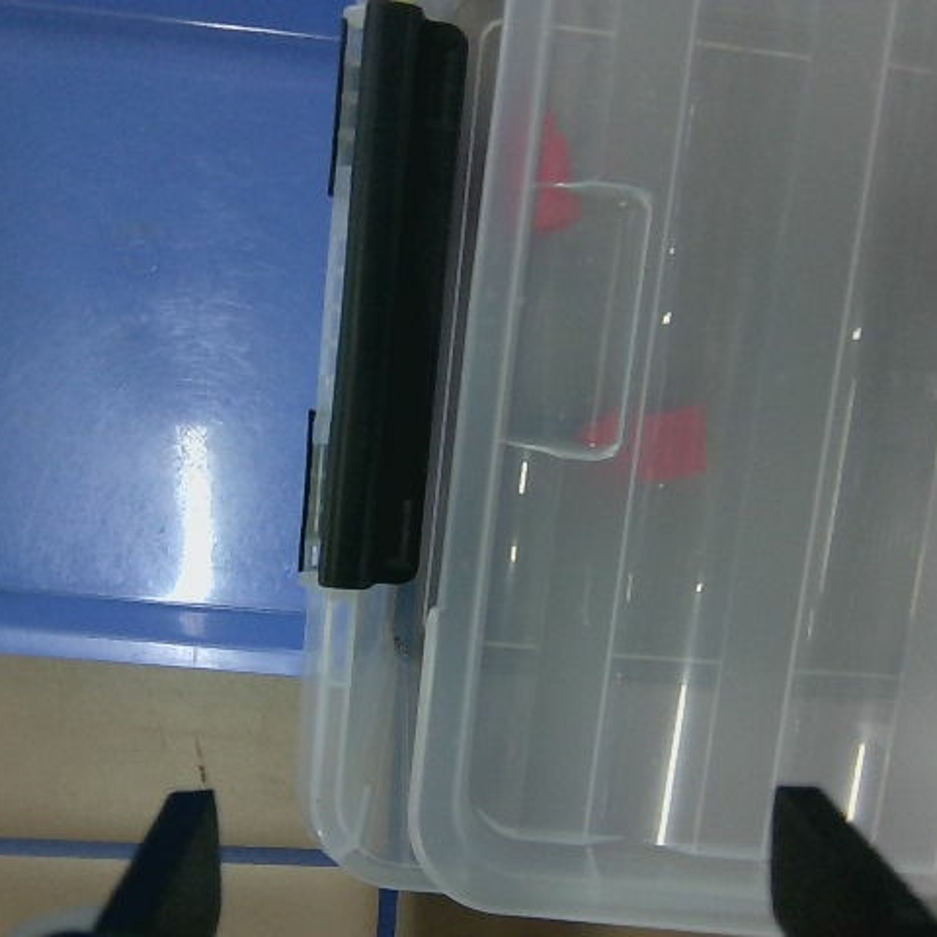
**Question:** Left or right of the gripper: the latch at <375, 295>? Use a full sentence.
**Answer:** With the gripper as reference, the latch at <375, 295> sits to the left.

**Question:** What is the remaining forward travel for the fingers to reach the latch at <375, 295>? Use a full sentence.
**Answer:** The forward offset of the latch at <375, 295> from the gripper's fingertips along the approach axis is 125 mm.

**Question:** How far should the fingers shift up or down, in the wrist frame, to be in line with the latch at <375, 295>? Use a full sentence.
**Answer:** In the wrist camera image, the vertical offset of the latch at <375, 295> from the gripper's pointing line is 99 mm up.

